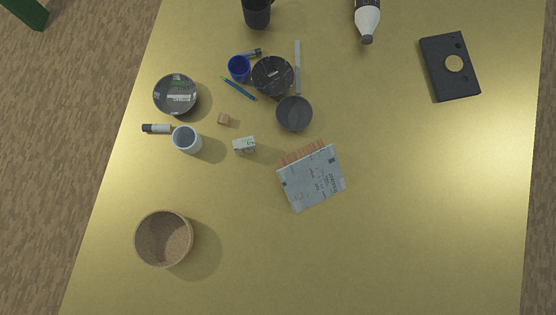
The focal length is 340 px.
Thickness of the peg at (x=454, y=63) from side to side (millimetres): 46mm
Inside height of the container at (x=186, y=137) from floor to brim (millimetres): 58mm
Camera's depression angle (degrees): 79°
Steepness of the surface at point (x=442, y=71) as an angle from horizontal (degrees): 1°
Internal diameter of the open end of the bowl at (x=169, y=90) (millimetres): 105mm
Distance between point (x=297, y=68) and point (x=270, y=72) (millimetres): 73mm
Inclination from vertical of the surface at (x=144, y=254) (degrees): 6°
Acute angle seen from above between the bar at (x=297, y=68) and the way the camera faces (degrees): 4°
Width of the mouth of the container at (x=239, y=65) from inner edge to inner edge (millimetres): 52mm
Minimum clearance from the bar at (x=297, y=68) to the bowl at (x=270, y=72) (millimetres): 17mm
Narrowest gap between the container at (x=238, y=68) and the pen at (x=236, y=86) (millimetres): 7mm
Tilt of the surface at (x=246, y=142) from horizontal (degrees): 0°
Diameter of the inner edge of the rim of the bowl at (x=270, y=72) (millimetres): 106mm
